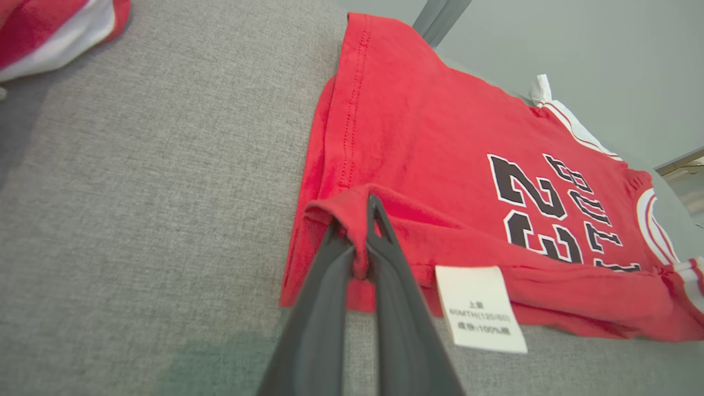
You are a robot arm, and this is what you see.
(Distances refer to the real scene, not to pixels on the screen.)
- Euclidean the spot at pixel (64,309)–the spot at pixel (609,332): 29.8 centimeters.
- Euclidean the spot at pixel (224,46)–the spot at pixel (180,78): 3.9 centimeters.
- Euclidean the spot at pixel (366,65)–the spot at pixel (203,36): 10.5 centimeters.
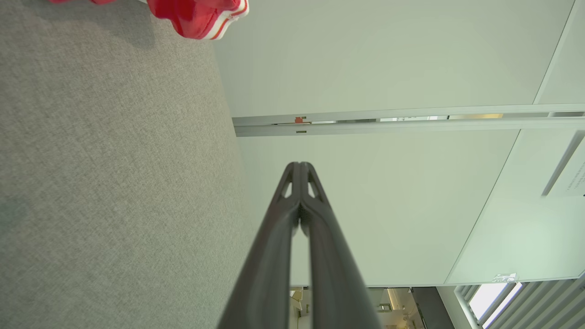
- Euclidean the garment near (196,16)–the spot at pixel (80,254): 17.9 centimeters.
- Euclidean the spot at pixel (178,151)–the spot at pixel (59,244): 12.5 centimeters.
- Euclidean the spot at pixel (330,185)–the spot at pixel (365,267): 56.6 centimeters.
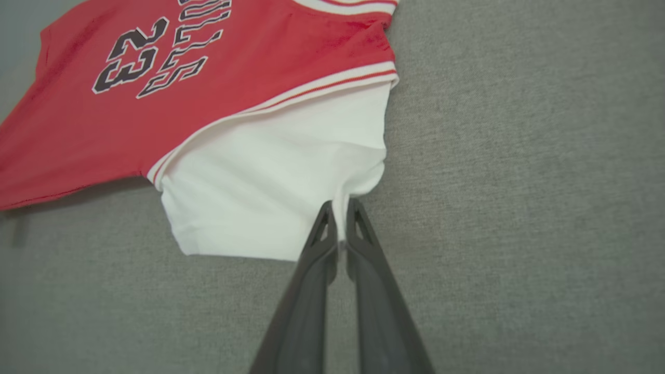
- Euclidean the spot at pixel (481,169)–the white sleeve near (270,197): 12.1 centimeters.
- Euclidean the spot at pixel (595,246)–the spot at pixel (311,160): 14.9 centimeters.
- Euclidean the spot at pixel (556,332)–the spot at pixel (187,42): 31.9 centimeters.
